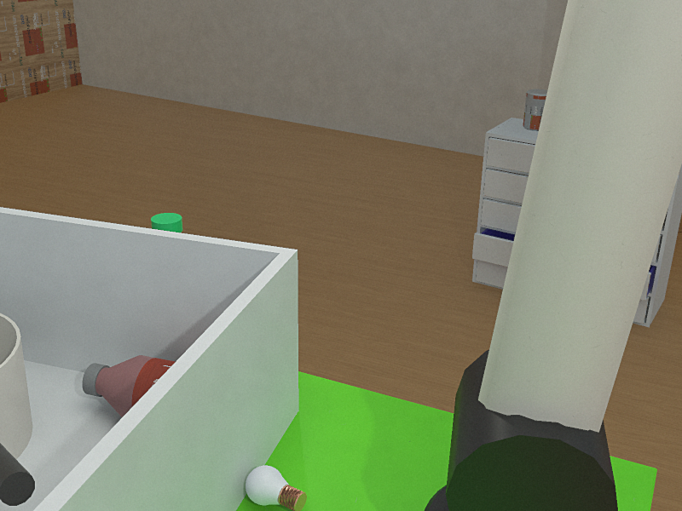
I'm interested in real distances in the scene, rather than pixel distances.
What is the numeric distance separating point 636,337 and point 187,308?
1793 millimetres

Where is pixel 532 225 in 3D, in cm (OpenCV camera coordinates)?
(11.2, -1.8, 47.3)

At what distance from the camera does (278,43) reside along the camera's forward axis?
4199 mm

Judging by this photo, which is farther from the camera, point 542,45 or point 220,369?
point 542,45

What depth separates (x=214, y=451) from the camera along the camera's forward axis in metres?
0.594

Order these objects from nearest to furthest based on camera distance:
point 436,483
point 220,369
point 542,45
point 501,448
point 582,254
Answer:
point 582,254 → point 501,448 → point 220,369 → point 436,483 → point 542,45

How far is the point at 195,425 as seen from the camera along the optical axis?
55.5cm

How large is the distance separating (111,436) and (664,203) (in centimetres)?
34.1

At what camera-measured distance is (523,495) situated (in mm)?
507

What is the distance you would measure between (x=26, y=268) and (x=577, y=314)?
1.829ft

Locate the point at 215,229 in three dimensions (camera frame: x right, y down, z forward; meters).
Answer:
(-0.456, -0.094, 2.930)

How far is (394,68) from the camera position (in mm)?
3895

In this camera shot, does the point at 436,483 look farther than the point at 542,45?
No

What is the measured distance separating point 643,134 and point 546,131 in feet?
0.178

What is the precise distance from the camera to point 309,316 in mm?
2340

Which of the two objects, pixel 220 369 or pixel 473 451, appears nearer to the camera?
pixel 473 451

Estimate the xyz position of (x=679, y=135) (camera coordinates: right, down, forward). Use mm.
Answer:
(180, -64, 431)

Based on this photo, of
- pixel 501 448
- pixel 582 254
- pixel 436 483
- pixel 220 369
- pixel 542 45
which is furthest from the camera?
pixel 542 45

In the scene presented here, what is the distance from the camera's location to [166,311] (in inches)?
30.24

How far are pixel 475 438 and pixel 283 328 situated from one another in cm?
24.1

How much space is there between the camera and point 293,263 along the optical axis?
70.7 cm

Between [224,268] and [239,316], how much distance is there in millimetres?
133

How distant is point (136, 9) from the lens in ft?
15.187
